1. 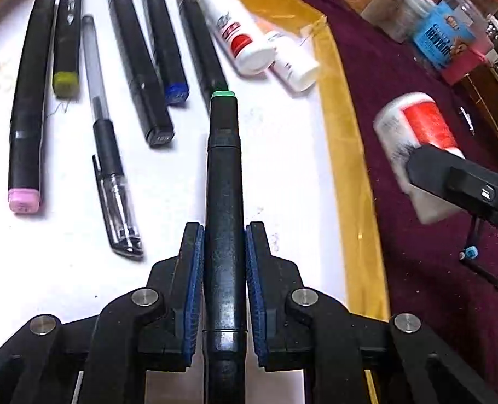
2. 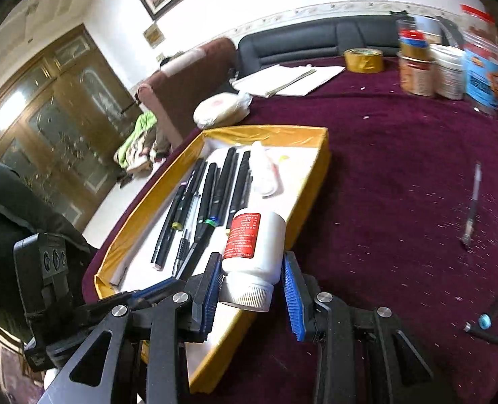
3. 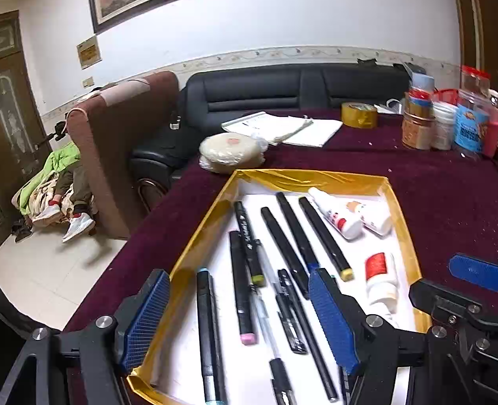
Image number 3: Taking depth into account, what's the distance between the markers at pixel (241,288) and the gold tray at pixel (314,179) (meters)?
0.193

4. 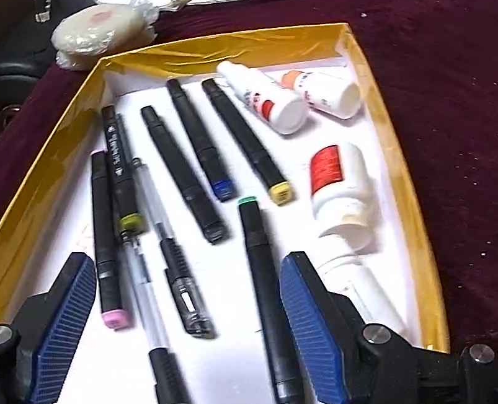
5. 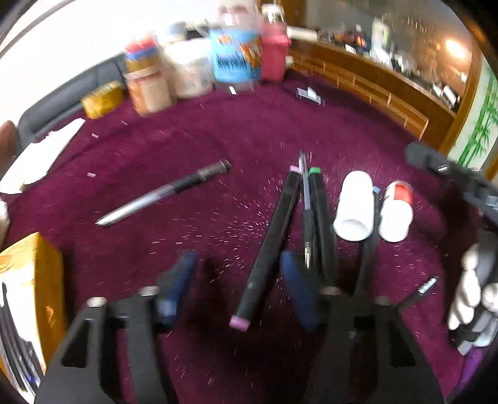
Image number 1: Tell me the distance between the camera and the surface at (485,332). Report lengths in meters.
0.263

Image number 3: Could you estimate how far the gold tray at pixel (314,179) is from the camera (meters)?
0.340

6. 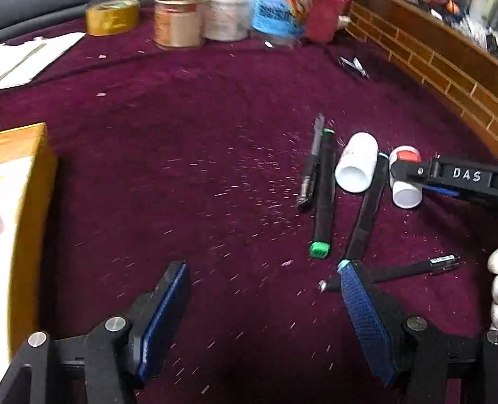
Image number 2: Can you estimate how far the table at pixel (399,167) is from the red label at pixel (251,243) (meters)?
0.214

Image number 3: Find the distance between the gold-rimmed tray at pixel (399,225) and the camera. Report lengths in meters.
0.244

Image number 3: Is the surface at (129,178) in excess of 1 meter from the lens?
yes

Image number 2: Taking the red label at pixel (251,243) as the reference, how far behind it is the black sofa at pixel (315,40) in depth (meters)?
0.902

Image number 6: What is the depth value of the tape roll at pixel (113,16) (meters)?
0.412

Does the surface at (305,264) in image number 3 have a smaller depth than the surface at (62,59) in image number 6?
yes

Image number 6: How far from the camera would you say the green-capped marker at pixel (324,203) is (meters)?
0.224

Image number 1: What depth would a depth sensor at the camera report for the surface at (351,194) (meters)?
0.177

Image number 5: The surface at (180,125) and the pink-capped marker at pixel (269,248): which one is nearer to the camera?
pink-capped marker at pixel (269,248)

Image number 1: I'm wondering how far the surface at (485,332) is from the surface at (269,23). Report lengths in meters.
0.371

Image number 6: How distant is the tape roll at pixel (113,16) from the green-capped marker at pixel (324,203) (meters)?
0.499

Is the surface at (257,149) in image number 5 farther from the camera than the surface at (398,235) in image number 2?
yes

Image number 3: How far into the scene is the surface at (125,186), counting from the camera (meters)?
1.310

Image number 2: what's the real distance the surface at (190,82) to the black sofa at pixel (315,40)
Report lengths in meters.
0.917

